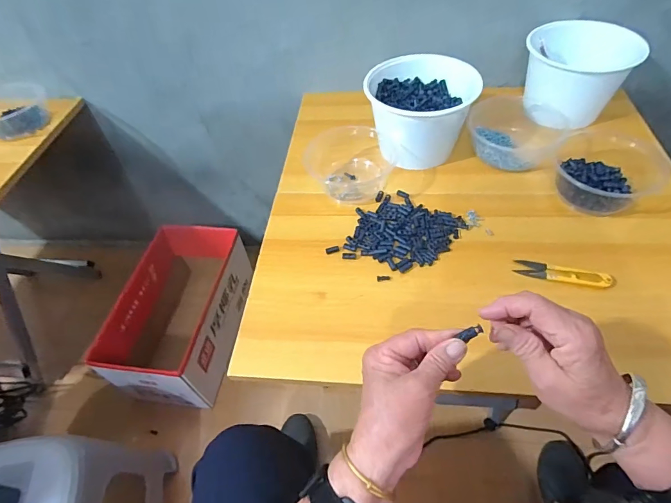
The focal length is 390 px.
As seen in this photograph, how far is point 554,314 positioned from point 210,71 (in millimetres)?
754

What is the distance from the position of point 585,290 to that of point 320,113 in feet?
1.67

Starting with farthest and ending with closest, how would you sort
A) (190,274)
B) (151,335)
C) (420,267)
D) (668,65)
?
1. (190,274)
2. (151,335)
3. (668,65)
4. (420,267)

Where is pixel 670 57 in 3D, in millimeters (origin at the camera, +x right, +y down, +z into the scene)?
(536, -310, 629)

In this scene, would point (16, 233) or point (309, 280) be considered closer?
point (309, 280)

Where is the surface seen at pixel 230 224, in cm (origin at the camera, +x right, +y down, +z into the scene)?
(-29.8, -7.8, 111.9)

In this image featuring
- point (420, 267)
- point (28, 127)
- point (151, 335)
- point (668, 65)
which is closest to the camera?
point (420, 267)

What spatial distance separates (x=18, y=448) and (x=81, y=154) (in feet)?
2.54

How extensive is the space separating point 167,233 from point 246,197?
0.22 m

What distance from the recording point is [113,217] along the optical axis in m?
1.26

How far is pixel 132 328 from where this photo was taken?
0.90 metres

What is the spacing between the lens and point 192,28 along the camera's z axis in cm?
72.6

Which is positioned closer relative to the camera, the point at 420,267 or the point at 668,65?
the point at 420,267

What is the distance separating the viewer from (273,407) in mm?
897

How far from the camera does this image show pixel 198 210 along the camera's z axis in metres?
1.08

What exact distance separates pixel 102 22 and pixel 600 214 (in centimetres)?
86.4

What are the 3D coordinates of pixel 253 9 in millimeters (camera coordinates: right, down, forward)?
(-146, -430, 698)

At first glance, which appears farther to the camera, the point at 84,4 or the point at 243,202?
the point at 243,202

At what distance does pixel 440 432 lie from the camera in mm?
811

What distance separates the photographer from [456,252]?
1.663 feet

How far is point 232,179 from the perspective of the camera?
98.6cm

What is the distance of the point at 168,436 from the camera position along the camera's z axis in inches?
34.17

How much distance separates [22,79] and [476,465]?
47.66 inches
